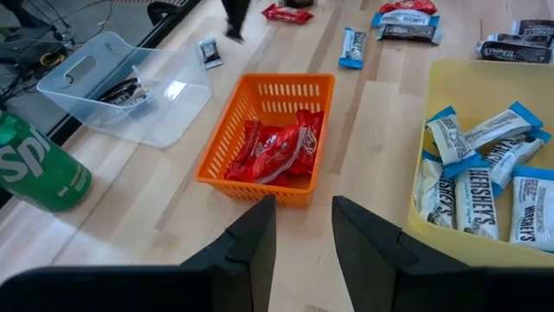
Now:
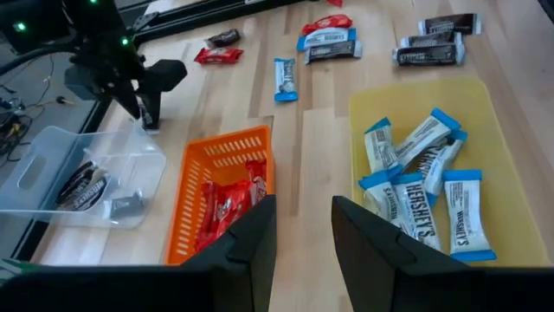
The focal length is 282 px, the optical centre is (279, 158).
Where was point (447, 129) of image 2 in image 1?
[528, 124]
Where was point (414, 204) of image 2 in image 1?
[475, 189]
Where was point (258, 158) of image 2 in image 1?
[310, 109]
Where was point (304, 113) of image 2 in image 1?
[366, 82]
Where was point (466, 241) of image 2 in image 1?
[532, 237]
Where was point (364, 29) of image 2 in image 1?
[448, 20]
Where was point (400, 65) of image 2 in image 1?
[483, 58]
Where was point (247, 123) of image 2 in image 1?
hidden
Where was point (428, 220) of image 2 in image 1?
[490, 208]
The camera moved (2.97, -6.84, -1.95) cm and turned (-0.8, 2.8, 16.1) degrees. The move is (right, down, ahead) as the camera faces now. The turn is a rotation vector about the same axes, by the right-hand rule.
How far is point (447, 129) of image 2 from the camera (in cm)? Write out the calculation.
In image 1: (528, 124)
Lens distortion: small
With the camera's turn undone = (528, 124) rotated by (0.8, -2.8, -16.1) degrees = (487, 58)
Parallax in y = 58 - 129 = -71 px
Pixels from centre = 58 - 158 = -100 px
Depth = (focal length * move down - pixels from centre * move ahead) / parallax = (282 * (-6.84) - (-100) * (-1.95)) / (-71) = (-1928.88 - 195) / (-71) = -2123.88 / (-71) = 29.9 cm
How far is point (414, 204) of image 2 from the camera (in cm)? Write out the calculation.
In image 1: (475, 189)
Lens distortion: small
With the camera's turn undone = (475, 189) rotated by (0.8, -2.8, -16.1) degrees = (456, 132)
Parallax in y = 132 - 204 = -72 px
Pixels from centre = 132 - 158 = -26 px
Depth = (focal length * move down - pixels from centre * move ahead) / parallax = (282 * (-6.84) - (-26) * (-1.95)) / (-72) = (-1928.88 - 50.7) / (-72) = -1979.58 / (-72) = 27.5 cm
